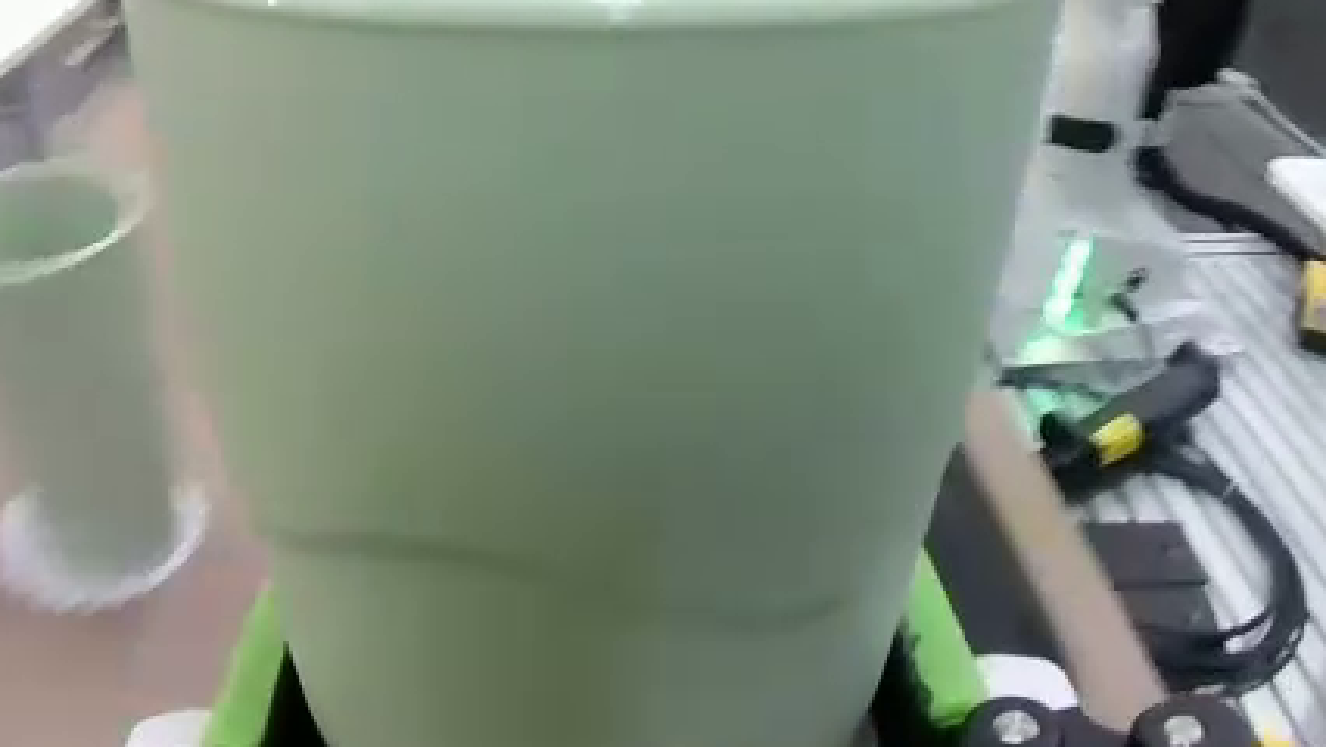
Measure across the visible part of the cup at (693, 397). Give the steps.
Actual span: about 5.7 cm
Edges: (207, 388), (963, 402)
Span in the image = sqrt((963 - 207)^2 + (402 - 388)^2) = 756 px
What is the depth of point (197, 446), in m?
0.494
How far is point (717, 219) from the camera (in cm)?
6.2
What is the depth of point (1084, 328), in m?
0.870
